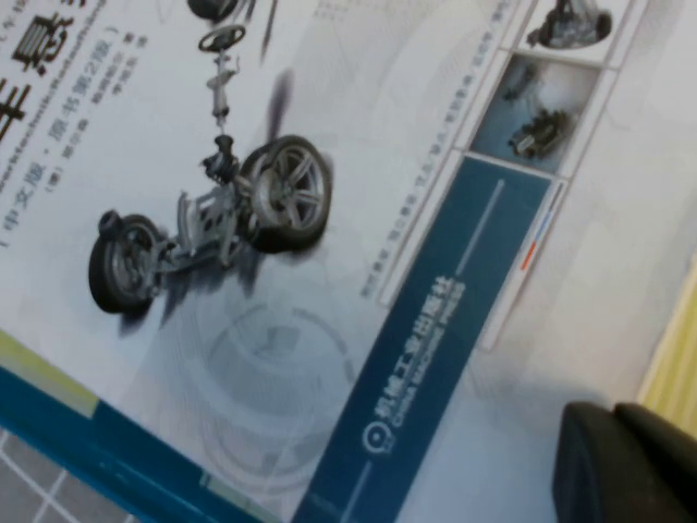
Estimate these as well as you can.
The point at (282, 119) — depth? (Unit: centimeters) Just the number.
16.1

is the camera less than 22 centimetres away from the point at (276, 300)
Reply YES or NO.
YES

Can you tell if the point at (416, 435) is more than 7 centimetres away from the camera? Reply YES or NO.
YES

how much farther is the point at (108, 360) compared to the point at (665, 428)
(Unit: centimeters) Just the number.
7.6

Estimate the real-world distance between the point at (276, 300) and the point at (665, 428). (Unit: centimeters) Just the number.
8.7

